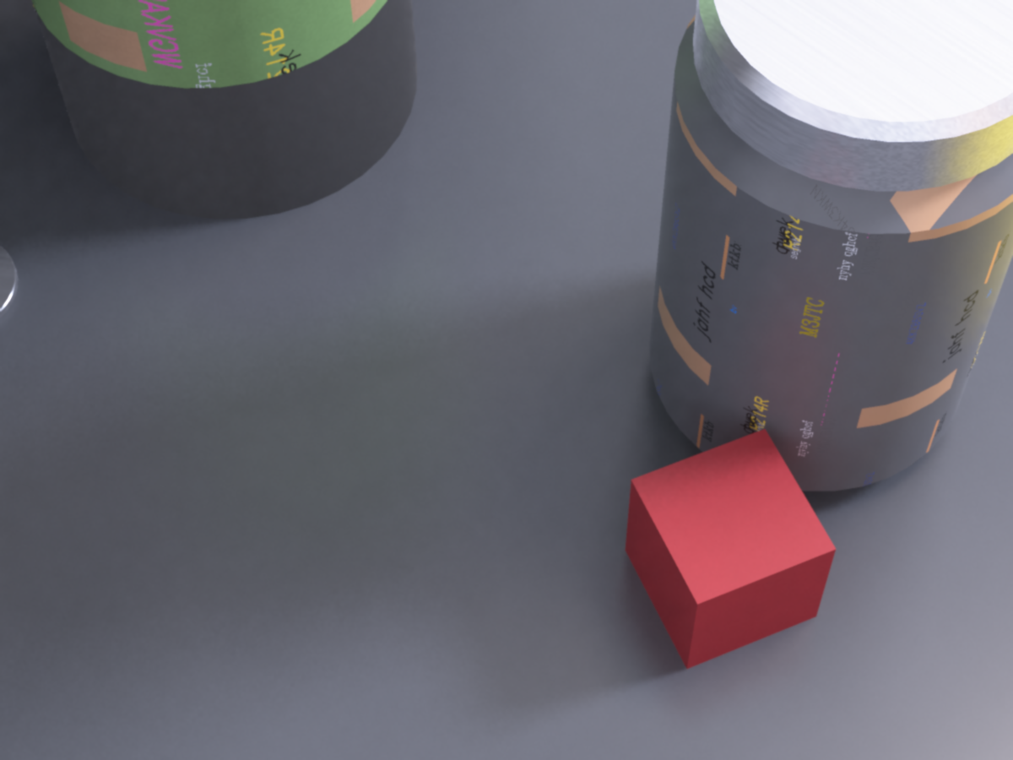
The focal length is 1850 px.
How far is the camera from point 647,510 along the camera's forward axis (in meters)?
0.31

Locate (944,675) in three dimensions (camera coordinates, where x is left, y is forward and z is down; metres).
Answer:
(-0.077, 0.324, 0.052)

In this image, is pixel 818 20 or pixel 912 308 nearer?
pixel 818 20

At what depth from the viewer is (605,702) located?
322mm

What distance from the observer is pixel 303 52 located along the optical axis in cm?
34.8

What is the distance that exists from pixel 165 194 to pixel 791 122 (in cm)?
16.0

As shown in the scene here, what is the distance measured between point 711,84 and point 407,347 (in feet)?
0.35

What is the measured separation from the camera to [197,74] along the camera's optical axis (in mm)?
345

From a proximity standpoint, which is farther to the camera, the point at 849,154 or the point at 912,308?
the point at 912,308

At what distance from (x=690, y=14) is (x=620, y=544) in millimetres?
135

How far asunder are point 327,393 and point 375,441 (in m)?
0.01

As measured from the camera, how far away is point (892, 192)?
0.892 ft

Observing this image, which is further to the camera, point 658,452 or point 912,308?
point 658,452

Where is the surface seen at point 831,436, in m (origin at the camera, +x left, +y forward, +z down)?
(-0.057, 0.321, 0.010)

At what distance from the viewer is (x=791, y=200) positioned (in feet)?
0.90

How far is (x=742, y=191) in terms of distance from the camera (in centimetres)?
27.8

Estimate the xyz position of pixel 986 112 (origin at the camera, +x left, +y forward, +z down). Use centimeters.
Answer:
(-6.8, 26.0, -3.8)

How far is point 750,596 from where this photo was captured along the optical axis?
1.018ft

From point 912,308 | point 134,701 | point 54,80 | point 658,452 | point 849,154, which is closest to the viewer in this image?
point 849,154

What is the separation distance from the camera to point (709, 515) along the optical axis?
1.026ft

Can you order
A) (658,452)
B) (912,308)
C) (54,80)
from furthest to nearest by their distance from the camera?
(54,80), (658,452), (912,308)

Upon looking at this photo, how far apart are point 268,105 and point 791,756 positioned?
15.6 cm

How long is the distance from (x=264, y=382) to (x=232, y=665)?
6.0 cm
